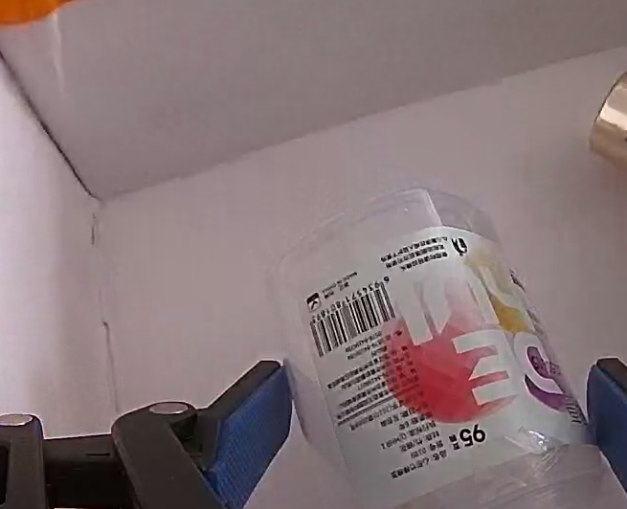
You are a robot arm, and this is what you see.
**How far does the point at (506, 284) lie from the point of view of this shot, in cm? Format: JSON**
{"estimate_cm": 13.5}

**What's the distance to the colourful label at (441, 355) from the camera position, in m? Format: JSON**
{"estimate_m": 0.122}

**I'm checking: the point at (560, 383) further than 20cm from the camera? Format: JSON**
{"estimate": false}

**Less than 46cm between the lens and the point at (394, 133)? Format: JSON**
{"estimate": true}

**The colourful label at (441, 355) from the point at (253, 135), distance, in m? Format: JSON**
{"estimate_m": 0.140}

